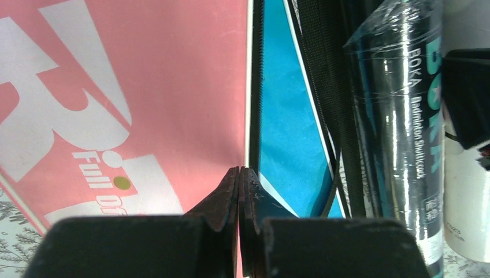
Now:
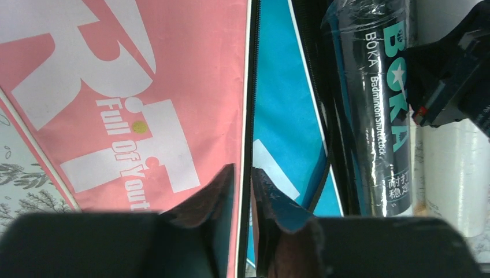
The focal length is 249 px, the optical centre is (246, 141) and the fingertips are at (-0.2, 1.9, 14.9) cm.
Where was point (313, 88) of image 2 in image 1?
[319, 115]
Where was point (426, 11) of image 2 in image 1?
[450, 27]
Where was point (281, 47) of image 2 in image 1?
[282, 75]
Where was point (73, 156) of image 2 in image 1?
[57, 207]
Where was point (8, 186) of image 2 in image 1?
[3, 222]
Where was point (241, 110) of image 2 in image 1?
[243, 151]
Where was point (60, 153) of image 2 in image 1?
[44, 204]
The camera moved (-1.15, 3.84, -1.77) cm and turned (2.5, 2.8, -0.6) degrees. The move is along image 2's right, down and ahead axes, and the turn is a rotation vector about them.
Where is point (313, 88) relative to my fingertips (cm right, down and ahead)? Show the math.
Match in image 1: (319, 115)
Lens distortion: small
Without the rotation = (319, 115) rotated by (-2.5, -2.8, 0.6) degrees = (306, 127)
Parallax in y = 127 - 88 = 39 px
Pixels from centre = 127 - 141 = -14 px
Depth = (focal length * move down - pixels from centre * move ahead) / parallax = (249 * 3.84 - (-14) * (-1.77)) / 39 = (956.16 - 24.78) / 39 = 931.38 / 39 = 23.9 cm
Right of the camera = (x - centre x) * depth / focal length = (313 - 246) * 23.9 / 249 = 6.4 cm
Down from the camera = (y - centre y) * depth / focal length = (88 - 141) * 23.9 / 249 = -5.1 cm
Offset = (right, down, depth) - fingertips = (6.4, -5.1, 23.9) - (-0.2, 1.9, 14.9) = (6.6, -7.0, 9.0) cm
Between the fingers? no
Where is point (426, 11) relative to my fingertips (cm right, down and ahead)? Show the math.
Match in image 1: (450, 27)
Lens distortion: small
Without the rotation = (450, 27) rotated by (-2.5, -2.8, 0.6) degrees = (428, 46)
Parallax in y = 46 - 11 = 35 px
Pixels from centre = 46 - 141 = -95 px
Depth = (focal length * move down - pixels from centre * move ahead) / parallax = (249 * 3.84 - (-95) * (-1.77)) / 35 = (956.16 - 168.15) / 35 = 788.01 / 35 = 22.5 cm
Right of the camera ~ 16.5 cm
Down from the camera ~ -11.9 cm
Offset = (right, down, depth) - fingertips = (16.5, -11.9, 22.5) - (-0.2, 1.9, 14.9) = (16.7, -13.8, 7.6) cm
Between the fingers? no
